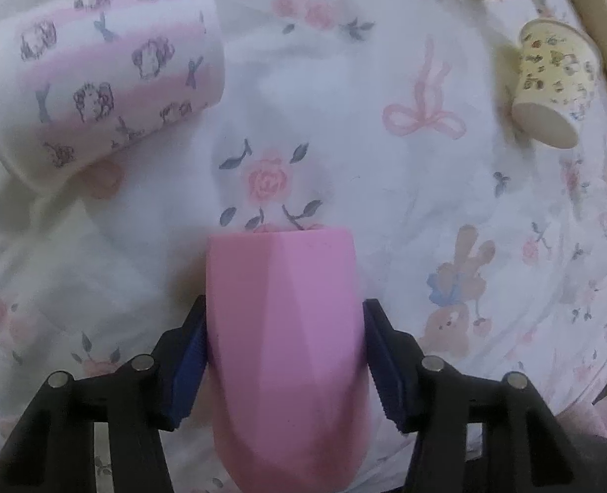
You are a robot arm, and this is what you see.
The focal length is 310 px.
Query: How far into the scene is the pink faceted cup seen at 285,344, counting from the camera?
A) 18.0 cm B) 8.4 cm
Result: B)
Query: How far back from the lens is point 419,71?
A) 13.5 cm B) 94.3 cm C) 49.3 cm D) 25.8 cm
Result: A)
Query: Okay, how far behind point 157,51 does point 437,11 sit?
A) 3.5 cm B) 6.9 cm
Result: B)
Query: For the log: distance between point 514,46 and the pink faceted cup seen at 285,344?
A) 25.5 cm B) 13.4 cm
Result: A)
Query: How far does point 514,46 lie from the point of view of this shot?
A) 3.2 cm B) 7.0 cm C) 33.5 cm D) 15.3 cm
Result: D)
